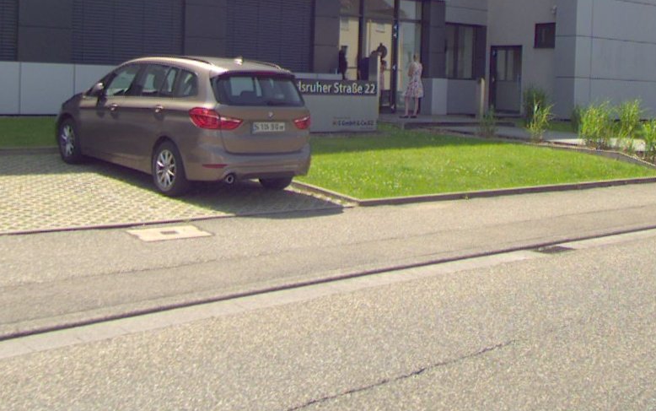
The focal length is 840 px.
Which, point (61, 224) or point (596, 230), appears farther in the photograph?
point (596, 230)

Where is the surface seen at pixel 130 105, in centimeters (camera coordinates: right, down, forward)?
(-252, -122, 1051)

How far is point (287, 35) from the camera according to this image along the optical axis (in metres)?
21.4

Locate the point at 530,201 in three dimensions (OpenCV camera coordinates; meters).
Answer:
(2.65, -0.07, 11.15)

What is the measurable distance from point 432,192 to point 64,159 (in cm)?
538

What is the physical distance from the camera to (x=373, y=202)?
10308mm

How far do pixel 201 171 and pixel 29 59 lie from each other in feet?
31.4

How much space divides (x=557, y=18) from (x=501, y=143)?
34.4ft

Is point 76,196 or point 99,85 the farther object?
point 99,85

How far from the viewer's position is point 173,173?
9816mm

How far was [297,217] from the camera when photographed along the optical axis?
30.1ft

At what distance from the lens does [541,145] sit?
16.7 meters

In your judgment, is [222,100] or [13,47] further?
[13,47]

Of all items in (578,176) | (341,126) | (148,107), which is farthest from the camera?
(341,126)

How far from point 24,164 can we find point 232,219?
164 inches

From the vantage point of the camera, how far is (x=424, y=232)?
885 centimetres

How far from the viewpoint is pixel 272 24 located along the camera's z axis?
2111 centimetres

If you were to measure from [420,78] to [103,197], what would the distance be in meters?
13.8

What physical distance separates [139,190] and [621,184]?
7.59m

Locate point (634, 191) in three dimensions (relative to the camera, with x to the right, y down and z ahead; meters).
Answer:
(4.54, -0.21, 12.65)

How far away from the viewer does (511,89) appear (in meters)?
29.3

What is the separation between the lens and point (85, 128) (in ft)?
37.6

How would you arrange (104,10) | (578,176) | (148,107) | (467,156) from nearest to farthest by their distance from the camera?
(148,107)
(578,176)
(467,156)
(104,10)
